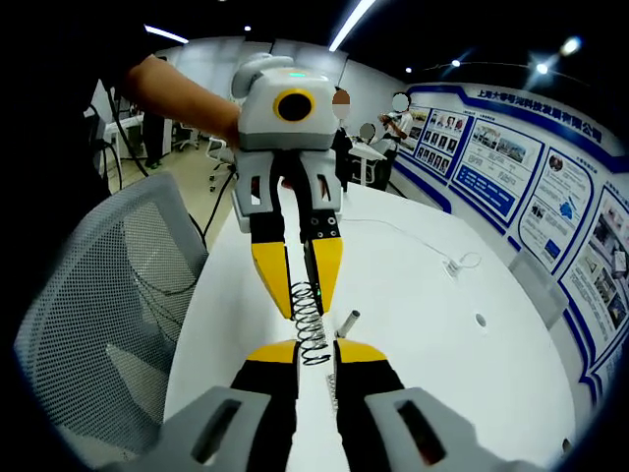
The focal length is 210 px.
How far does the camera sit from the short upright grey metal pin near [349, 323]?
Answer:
The camera is 0.25m from the short upright grey metal pin near [349, 323].
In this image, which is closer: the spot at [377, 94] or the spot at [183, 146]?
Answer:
The spot at [183, 146], I think.
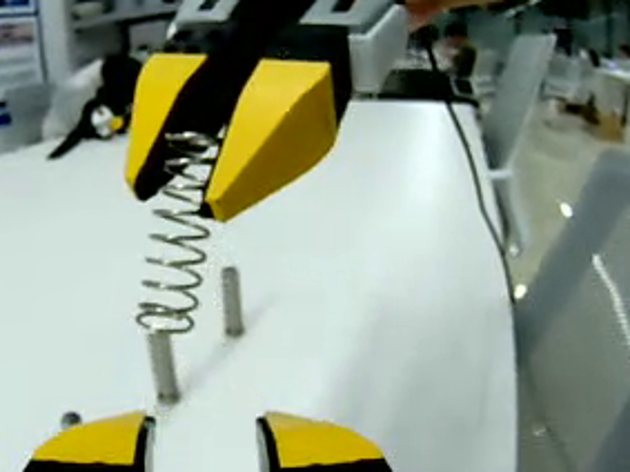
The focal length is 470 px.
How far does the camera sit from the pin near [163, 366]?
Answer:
The camera is 0.28m from the pin near [163, 366].
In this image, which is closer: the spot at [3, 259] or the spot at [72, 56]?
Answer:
The spot at [3, 259], I think.
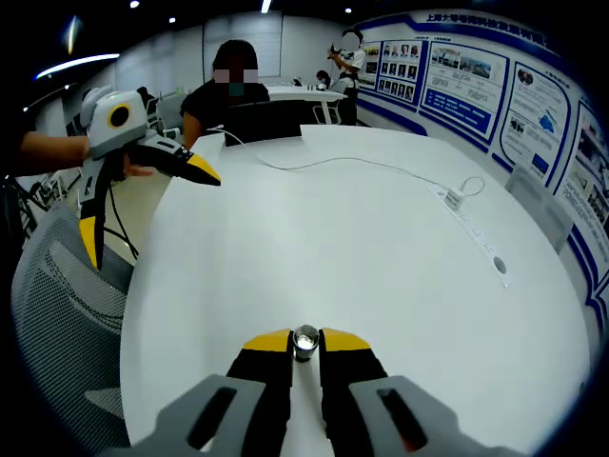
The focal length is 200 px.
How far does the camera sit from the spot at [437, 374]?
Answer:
The camera is 0.14m from the spot at [437, 374].
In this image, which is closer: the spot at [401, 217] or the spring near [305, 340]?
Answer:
The spring near [305, 340], I think.
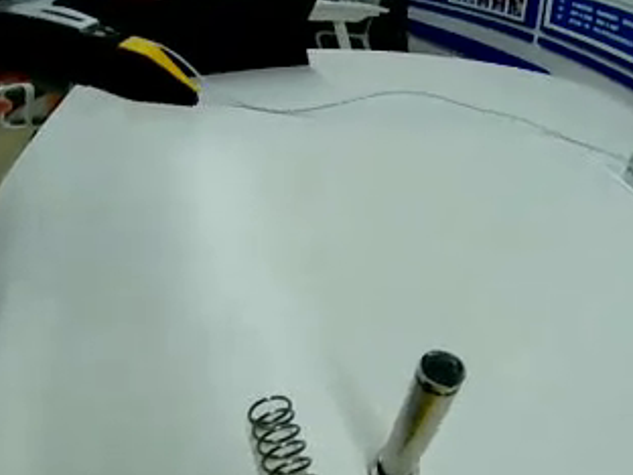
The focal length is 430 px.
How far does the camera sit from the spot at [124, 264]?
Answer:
The camera is 0.21m from the spot at [124, 264].
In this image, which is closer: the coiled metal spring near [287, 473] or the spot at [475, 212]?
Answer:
The coiled metal spring near [287, 473], I think.
